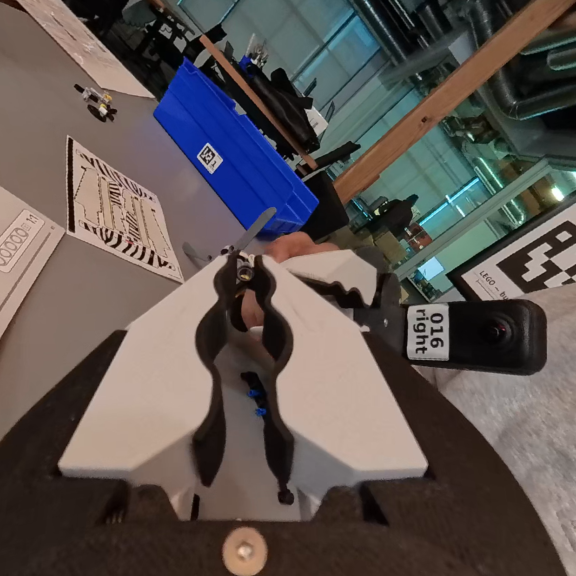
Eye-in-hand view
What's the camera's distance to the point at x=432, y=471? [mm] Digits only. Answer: 66
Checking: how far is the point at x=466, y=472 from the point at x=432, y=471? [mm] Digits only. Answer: 6
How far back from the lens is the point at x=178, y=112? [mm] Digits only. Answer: 603
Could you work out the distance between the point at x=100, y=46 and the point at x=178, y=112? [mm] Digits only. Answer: 220
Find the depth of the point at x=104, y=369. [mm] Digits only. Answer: 79
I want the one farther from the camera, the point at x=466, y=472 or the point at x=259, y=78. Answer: point at x=259, y=78
